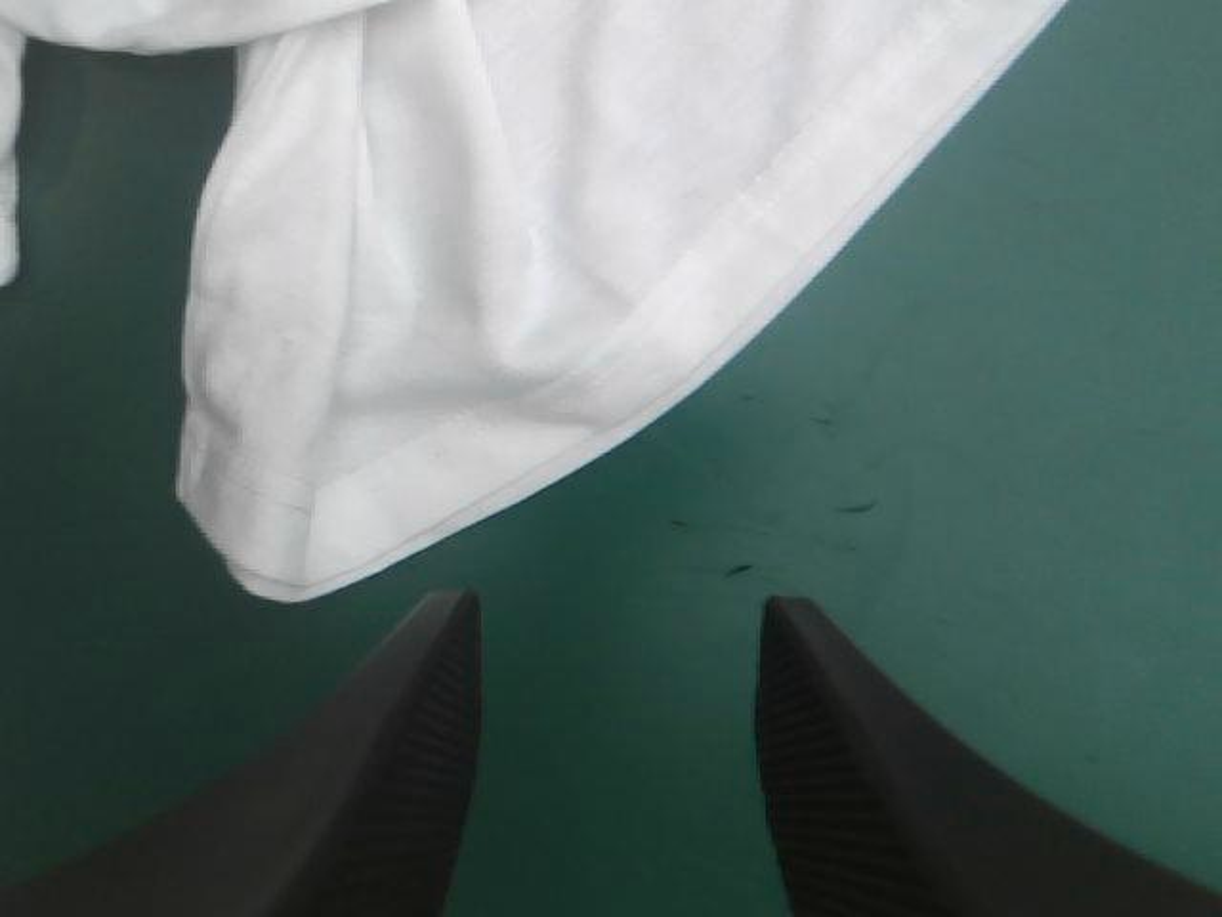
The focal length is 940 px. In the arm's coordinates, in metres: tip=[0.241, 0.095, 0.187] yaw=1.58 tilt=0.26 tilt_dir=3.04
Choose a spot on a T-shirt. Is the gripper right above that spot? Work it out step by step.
T-shirt: at (478, 327)
Going straight down, the gripper lands at: (601, 503)
Offset right in the picture ~ -0.030 m
Offset up in the picture ~ 0.041 m
Picture right, in the arm's axes = (cos(yaw), sin(yaw)) = (cos(1.58), sin(1.58)) = (-0.009, 1.000)
Picture up, in the arm's axes = (-sin(yaw), cos(yaw)) = (-1.000, -0.009)
Move = offset right * picture right + offset up * picture up = -0.030 * (-0.009, 1.000) + 0.041 * (-1.000, -0.009) = (-0.041, -0.030) m
Goal = tip + move = (0.241, 0.095) + (-0.041, -0.030) = (0.200, 0.065) m
Distance to move = sqrt((-0.041)**2 + (-0.030)**2) = 0.051 m
Lined up (within 0.02 m)? 0.051 >= 0.02, so no
